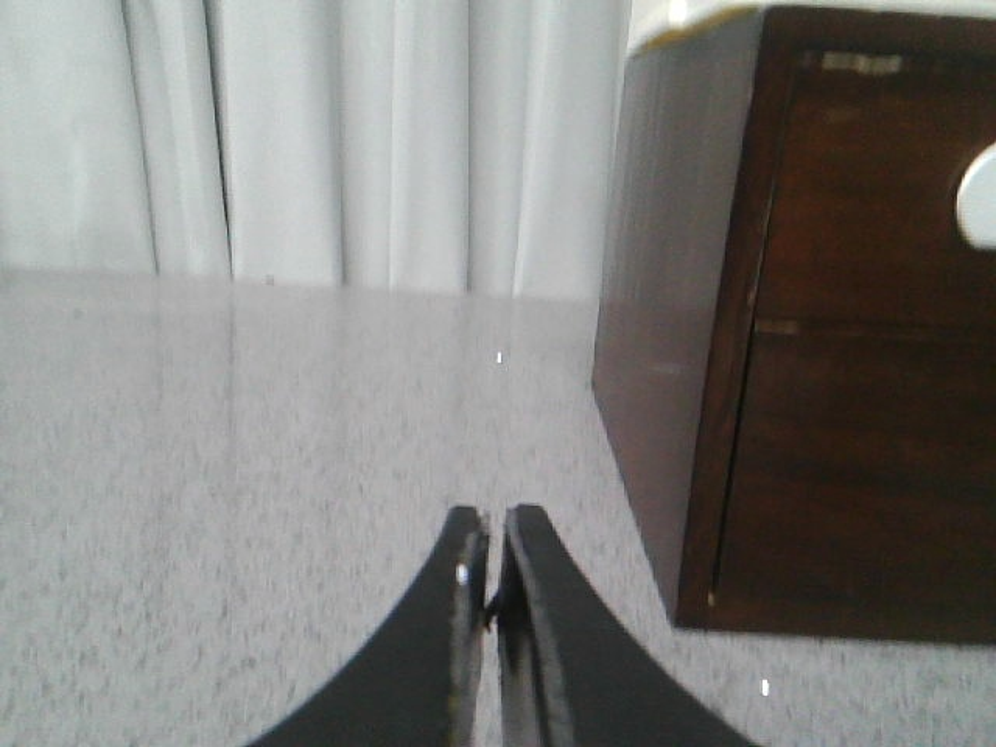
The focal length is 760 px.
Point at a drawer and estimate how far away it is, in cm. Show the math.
Pixel: (883, 133)
Opposite edges: (875, 324), (886, 55)
Size in pixels = √((886 − 875)² + (324 − 55)²) = 269 px
Physical size ≈ 8.2 cm
Depth = focal length × physical size ÷ size in pixels = 760 × 8.2 ÷ 269 = 23.2 cm
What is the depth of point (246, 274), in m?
0.749
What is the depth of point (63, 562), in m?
0.301
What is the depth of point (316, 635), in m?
0.268
